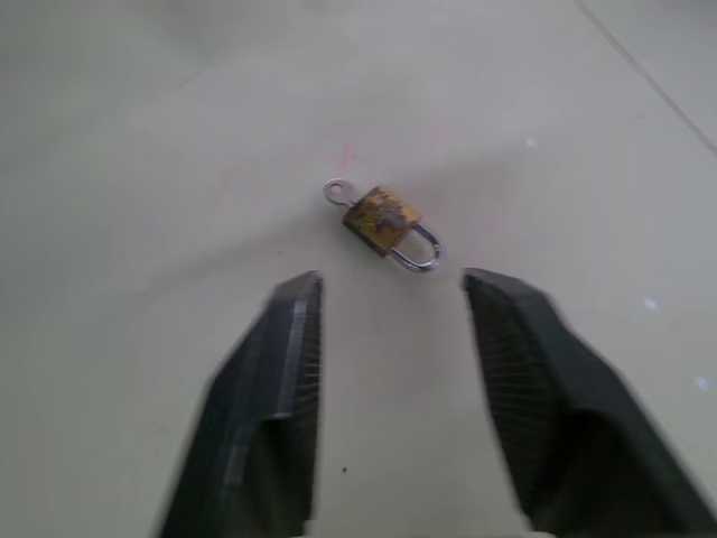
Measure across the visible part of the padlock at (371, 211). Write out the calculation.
Physical size ≈ 5.5 cm
Endpoints: (331, 180), (437, 264)
Size in the image = √((437 − 331)² + (264 − 180)²) = 135 px
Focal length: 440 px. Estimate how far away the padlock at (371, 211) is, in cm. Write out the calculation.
Distance = focal length × physical size / size in the image = 440 × 5.5 / 135 = 17.9 cm
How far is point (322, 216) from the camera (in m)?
0.173
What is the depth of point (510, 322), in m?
0.076
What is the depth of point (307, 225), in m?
0.171
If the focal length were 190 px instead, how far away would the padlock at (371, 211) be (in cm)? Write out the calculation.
Distance = focal length × physical size / size in the image = 190 × 5.5 / 135 = 7.7 cm
